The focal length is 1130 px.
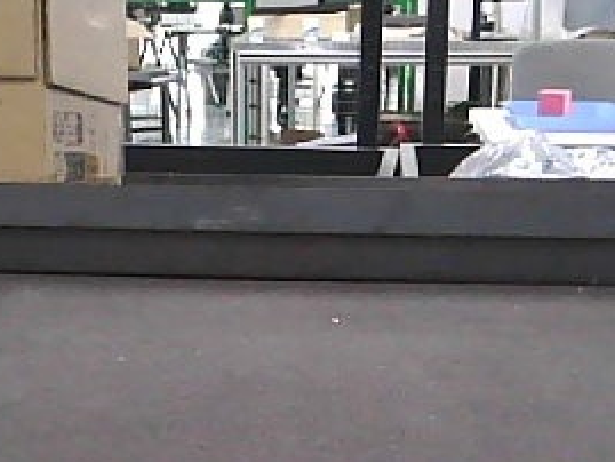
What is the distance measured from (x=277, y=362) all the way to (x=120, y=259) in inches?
10.04

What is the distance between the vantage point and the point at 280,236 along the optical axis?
0.92m

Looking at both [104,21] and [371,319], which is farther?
[104,21]

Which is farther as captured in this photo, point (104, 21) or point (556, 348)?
point (104, 21)

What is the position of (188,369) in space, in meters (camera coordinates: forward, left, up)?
(0.715, 0.075, -0.088)

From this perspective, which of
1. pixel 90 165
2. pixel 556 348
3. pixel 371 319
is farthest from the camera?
pixel 90 165

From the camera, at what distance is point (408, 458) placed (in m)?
0.58

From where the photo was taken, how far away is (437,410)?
64.4 cm

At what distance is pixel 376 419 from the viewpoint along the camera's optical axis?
2.066ft

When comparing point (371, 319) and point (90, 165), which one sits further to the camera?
point (90, 165)

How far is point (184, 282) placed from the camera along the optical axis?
36.03 inches

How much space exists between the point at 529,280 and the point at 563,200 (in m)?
0.07

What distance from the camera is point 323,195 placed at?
35.69 inches

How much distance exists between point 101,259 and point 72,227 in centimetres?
3.5

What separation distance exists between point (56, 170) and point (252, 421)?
1.341 feet

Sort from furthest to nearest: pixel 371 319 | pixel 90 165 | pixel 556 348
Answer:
pixel 90 165 > pixel 371 319 > pixel 556 348

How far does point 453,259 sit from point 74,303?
29.8 cm

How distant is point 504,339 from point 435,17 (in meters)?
1.17

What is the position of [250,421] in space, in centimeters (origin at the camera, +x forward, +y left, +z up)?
(63.1, 3.2, -10.7)

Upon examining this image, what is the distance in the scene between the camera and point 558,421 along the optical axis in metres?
0.63

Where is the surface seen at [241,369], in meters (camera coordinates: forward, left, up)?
(0.715, 0.042, -0.088)

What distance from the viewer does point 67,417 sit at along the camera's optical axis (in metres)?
0.63

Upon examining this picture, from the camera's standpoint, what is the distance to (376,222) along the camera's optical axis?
90.1 cm
